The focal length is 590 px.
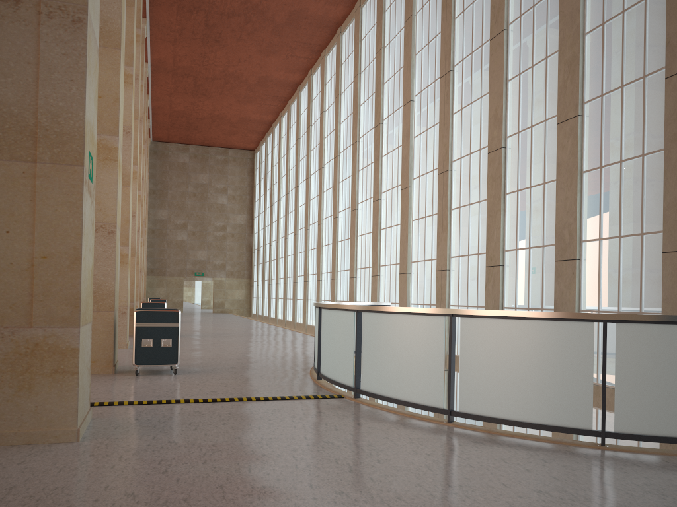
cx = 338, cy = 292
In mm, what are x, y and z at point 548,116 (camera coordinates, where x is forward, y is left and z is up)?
(15498, -5560, 4650)

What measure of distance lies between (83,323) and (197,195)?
54.9 metres

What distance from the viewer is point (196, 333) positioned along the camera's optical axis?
94.9ft

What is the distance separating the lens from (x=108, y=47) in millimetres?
13741

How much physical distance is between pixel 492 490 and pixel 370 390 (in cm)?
476

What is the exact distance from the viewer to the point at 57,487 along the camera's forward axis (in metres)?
5.69

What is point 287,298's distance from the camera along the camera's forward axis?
45635 millimetres

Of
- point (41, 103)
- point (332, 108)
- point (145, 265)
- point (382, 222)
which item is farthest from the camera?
point (145, 265)

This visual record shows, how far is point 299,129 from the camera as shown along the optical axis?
140 ft

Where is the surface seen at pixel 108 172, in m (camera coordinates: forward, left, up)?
(13.73, 5.39, 2.80)

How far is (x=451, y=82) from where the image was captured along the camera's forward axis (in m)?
20.5

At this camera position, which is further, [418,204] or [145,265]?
[145,265]

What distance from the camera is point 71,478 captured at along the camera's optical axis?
5.98 meters

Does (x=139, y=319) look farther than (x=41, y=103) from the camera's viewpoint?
Yes

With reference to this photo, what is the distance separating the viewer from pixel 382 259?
26633mm

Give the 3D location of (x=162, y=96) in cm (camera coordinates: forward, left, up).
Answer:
(4574, 1378, 1528)

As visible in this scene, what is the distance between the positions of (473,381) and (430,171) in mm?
14650

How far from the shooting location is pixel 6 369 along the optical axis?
23.7ft

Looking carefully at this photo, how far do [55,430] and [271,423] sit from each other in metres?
2.91

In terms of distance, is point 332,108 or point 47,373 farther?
point 332,108

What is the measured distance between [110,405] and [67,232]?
11.9ft

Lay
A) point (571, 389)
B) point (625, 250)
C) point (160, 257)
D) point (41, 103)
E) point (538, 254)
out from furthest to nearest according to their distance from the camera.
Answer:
point (160, 257) → point (538, 254) → point (625, 250) → point (571, 389) → point (41, 103)

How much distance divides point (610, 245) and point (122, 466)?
11.3m
